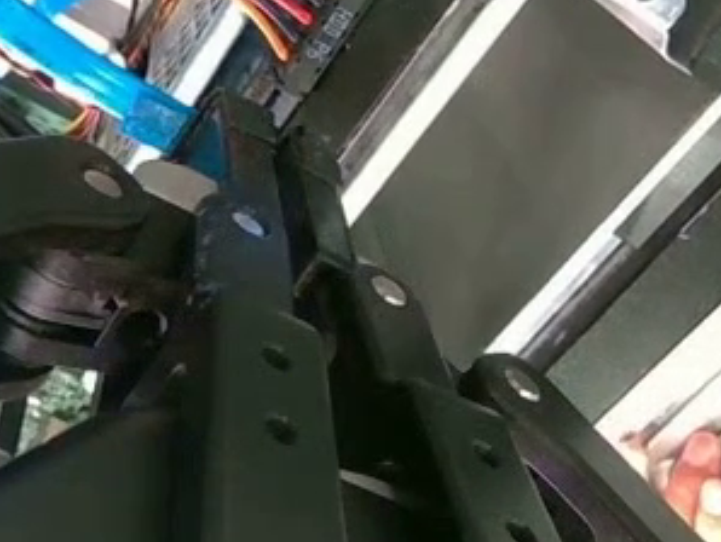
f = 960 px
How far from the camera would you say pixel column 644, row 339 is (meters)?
Roughly 0.196 m
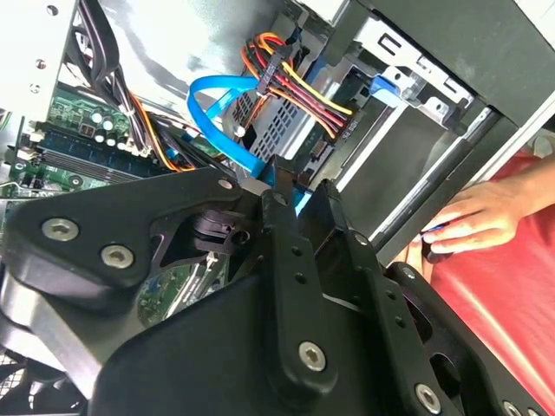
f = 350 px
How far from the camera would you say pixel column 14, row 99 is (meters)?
Roughly 0.132 m
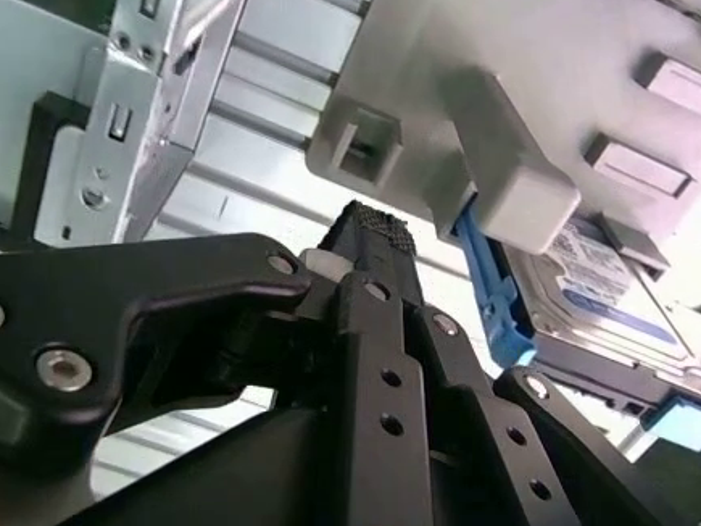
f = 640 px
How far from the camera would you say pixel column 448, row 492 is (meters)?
Roughly 0.089 m
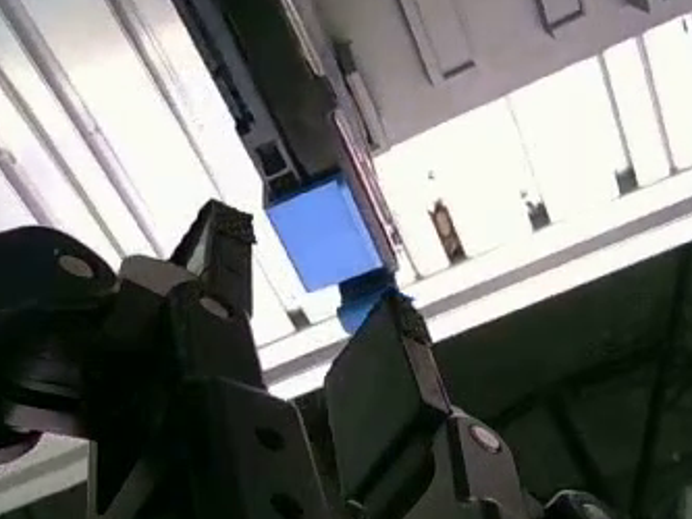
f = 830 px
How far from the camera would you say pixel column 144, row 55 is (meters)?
Roughly 0.336 m
